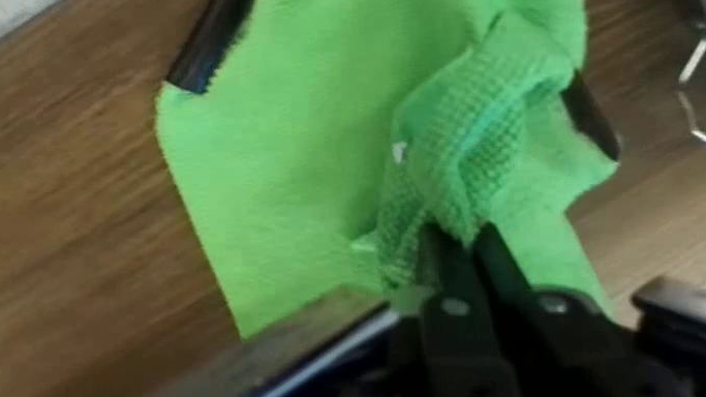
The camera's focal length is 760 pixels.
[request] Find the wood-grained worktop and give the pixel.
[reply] <40, 224>
